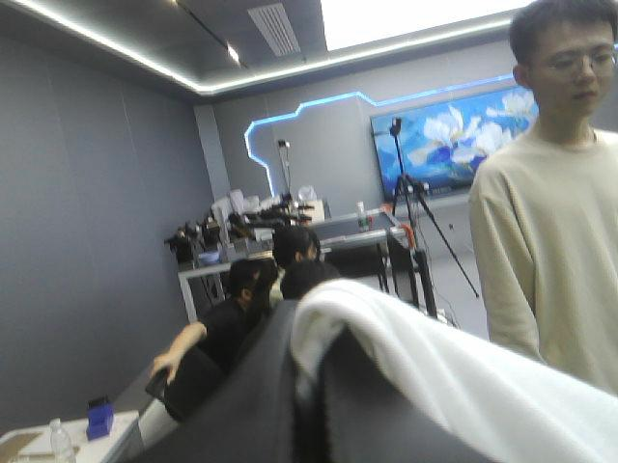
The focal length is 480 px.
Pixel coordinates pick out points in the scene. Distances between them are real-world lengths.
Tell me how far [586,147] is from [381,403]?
1.006 meters

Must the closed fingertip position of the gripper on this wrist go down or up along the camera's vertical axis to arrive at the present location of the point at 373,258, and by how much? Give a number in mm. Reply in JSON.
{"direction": "down", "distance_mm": 245}

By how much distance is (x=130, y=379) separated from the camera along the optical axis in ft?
11.119

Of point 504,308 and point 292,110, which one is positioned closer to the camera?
point 504,308

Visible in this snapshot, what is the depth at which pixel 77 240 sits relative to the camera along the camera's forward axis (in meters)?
3.114

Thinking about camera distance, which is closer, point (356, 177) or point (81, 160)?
point (81, 160)

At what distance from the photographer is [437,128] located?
491.7 centimetres

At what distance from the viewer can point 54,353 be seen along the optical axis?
2707 mm

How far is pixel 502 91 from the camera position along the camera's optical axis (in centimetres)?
468.9

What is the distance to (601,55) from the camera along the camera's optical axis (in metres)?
0.792

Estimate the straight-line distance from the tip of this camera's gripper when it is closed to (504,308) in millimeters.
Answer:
933

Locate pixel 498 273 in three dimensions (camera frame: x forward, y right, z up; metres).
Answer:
(0.948, 0.382, -0.130)

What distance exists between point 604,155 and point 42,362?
9.097 feet

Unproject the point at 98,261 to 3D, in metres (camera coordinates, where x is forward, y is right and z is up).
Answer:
(3.281, -1.412, -0.370)

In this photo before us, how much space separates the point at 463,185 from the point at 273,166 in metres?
2.185

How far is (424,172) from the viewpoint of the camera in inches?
196.83

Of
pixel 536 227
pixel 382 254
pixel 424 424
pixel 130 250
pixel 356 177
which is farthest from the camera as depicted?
pixel 356 177

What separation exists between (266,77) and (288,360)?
551.1cm

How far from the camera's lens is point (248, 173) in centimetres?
586.8

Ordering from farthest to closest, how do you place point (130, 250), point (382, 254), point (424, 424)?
1. point (130, 250)
2. point (382, 254)
3. point (424, 424)

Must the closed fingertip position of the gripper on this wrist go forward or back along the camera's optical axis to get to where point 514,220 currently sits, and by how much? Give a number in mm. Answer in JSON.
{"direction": "forward", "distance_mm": 814}

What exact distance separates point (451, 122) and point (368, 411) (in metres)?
5.095

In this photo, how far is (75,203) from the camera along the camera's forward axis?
10.415 feet

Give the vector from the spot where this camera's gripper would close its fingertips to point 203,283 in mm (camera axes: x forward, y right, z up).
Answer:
(3269, -723, -504)

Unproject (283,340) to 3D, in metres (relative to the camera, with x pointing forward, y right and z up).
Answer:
(0.094, -0.004, -0.026)

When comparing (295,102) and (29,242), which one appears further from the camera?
(295,102)

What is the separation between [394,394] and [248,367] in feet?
0.084
